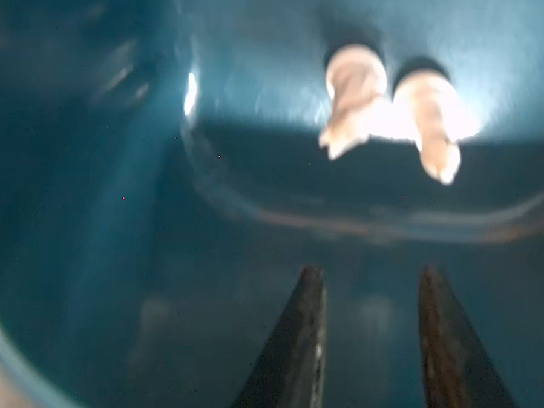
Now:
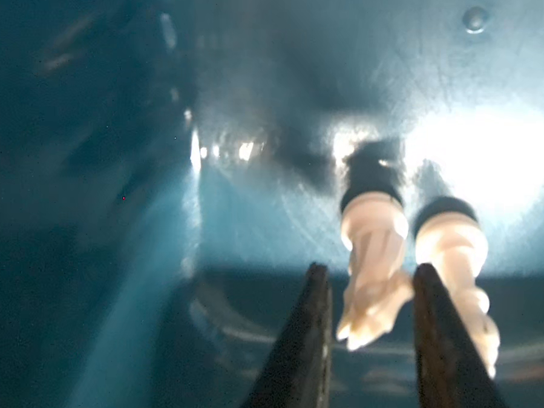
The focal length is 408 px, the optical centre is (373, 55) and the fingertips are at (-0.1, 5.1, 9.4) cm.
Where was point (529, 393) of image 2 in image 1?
[505, 252]
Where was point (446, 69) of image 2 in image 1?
out of view
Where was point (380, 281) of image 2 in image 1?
[358, 101]
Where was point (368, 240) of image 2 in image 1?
[348, 79]
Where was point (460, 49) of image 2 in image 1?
out of view
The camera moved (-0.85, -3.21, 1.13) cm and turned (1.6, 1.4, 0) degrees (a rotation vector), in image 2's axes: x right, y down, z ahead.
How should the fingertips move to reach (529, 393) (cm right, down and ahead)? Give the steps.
In image 1: (505, 252)
Lens distortion: small
With the camera's turn undone = (505, 252) rotated by (-1.6, -1.4, 0) degrees = (496, 265)
Disparity in y = 265 − 393 = -128 px
Pixels from centre = 265 − 55 = 210 px
Depth = (focal length × move down − pixels from centre × move ahead) ÷ disparity = (408 × (-3.21) − 210 × 1.13) ÷ (-128) = (-1309.68 − 237.3) ÷ (-128) = -1546.98 ÷ (-128) = 12.1 cm
Right of the camera ≈ 4.6 cm
Down from the camera ≈ 9.4 cm
From the fingertips = (right, down, depth) − fingertips = (4.6, 9.4, 12.1) − (-0.1, 5.1, 9.4) = (4.7, 4.3, 2.7) cm
Would closing now pinch that exact spot? no
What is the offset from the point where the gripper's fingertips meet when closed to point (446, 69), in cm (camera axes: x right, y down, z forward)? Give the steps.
In image 1: out of view, so can't triangulate
Depth ≈ 9.9 cm
Right of the camera = (x − centre x) × depth ÷ focal length = (446 − 373) × 9.9 ÷ 408 = 1.8 cm
Down from the camera = (y − centre y) × depth ÷ focal length = (69 − 55) × 9.9 ÷ 408 = 0.3 cm
From the fingertips = (right, down, depth) − fingertips = (1.8, 0.3, 9.9) − (-0.1, 5.1, 9.4) = (1.9, -4.8, 0.5) cm
Would closing now pinch that exact spot? no
